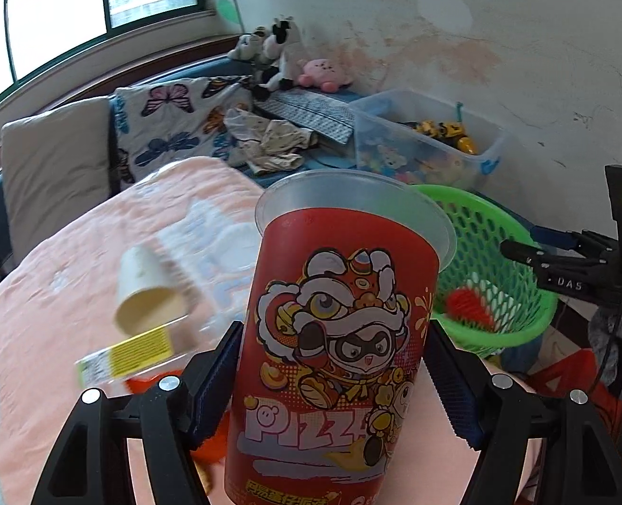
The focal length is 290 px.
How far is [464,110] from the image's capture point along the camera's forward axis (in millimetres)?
775

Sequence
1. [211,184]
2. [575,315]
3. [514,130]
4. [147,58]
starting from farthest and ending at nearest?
[147,58] > [575,315] > [514,130] > [211,184]

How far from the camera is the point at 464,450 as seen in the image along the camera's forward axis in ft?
0.581

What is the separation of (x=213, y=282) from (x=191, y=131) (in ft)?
2.946

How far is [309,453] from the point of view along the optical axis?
0.070 m

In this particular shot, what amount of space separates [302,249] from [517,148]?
95.1 centimetres

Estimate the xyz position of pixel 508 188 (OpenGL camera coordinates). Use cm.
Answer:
(66.1, 21.6, -80.6)

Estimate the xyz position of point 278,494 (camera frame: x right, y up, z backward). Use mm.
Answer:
(-12, -75, -68)

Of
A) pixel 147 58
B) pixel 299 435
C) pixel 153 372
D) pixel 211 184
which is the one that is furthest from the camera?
pixel 147 58

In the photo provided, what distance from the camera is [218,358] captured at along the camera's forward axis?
90 mm

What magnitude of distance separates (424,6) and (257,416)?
3.535 feet

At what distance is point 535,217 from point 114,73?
1929 mm

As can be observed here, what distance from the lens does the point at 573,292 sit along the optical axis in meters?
0.151

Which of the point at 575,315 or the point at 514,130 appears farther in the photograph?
the point at 575,315

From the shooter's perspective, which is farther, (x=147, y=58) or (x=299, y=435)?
(x=147, y=58)

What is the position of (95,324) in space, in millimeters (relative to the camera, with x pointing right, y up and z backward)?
(-255, -85, -268)

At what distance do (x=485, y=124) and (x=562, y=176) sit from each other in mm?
304

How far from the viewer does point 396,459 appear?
0.183 metres

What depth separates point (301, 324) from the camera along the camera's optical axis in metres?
0.081

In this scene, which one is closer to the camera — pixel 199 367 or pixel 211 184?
pixel 199 367

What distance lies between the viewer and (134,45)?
115.6 cm

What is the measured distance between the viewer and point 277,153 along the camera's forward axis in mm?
1011

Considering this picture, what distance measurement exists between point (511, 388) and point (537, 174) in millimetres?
949
